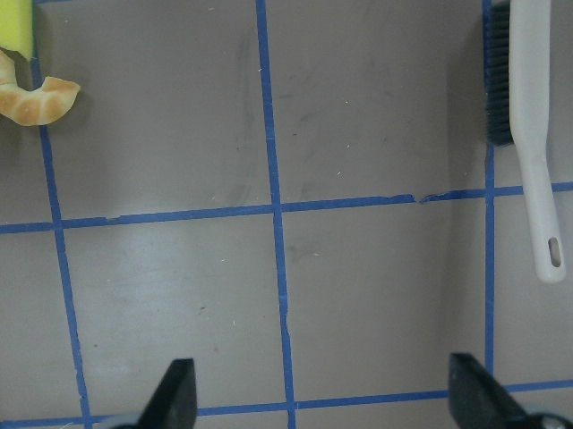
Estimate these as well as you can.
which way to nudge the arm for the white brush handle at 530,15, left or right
I'm going with right.
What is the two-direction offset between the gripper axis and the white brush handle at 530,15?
Move the gripper 216 mm to the right and 223 mm up.
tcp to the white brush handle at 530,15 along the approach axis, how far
Roughly 259 mm ahead of the tips.
